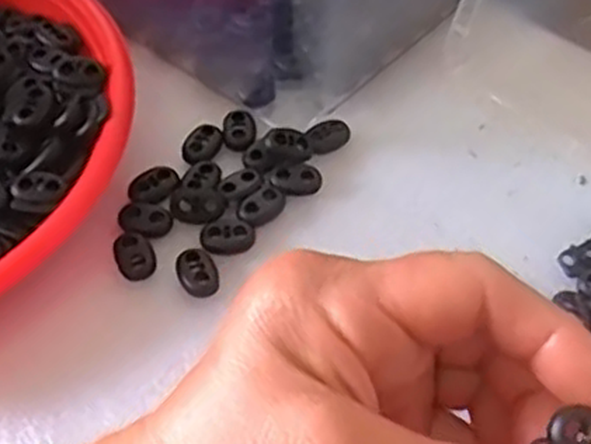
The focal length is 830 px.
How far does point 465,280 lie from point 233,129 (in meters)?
0.19

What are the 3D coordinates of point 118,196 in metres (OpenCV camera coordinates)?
(-0.072, -0.011, 0.341)

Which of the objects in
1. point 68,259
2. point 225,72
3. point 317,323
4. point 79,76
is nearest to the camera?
point 317,323

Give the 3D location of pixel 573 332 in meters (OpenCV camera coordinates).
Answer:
(0.068, 0.027, 0.202)

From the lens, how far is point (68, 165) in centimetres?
33.0

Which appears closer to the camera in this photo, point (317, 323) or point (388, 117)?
point (317, 323)

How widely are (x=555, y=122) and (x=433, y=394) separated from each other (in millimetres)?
194

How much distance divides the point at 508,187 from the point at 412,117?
5.4 cm

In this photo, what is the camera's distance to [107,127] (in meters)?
0.33

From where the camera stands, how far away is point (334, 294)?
0.20m

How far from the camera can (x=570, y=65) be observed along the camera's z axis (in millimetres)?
411

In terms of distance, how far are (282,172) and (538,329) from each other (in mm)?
171

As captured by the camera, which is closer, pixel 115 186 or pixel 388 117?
pixel 115 186

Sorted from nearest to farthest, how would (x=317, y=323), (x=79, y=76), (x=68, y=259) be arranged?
(x=317, y=323) < (x=68, y=259) < (x=79, y=76)

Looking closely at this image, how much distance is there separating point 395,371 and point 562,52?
265mm

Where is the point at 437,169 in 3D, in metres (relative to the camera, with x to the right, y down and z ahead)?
(0.062, -0.023, 0.363)

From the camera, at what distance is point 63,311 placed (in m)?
0.32

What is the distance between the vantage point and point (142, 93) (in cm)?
38.1

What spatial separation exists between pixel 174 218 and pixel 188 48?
0.314 feet

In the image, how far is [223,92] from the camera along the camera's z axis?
15.08 inches

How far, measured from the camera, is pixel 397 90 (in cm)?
38.4

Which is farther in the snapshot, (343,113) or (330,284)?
(343,113)

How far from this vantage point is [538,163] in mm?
366
